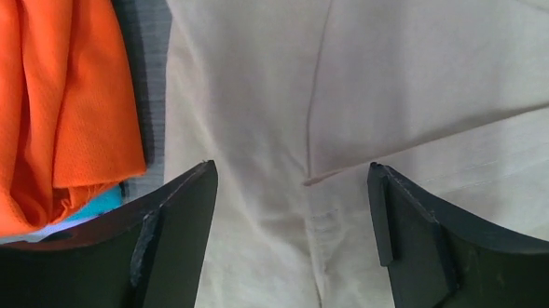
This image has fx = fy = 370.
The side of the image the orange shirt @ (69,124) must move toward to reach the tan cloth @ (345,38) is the right.
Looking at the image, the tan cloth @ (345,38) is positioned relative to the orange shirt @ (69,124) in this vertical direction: up.
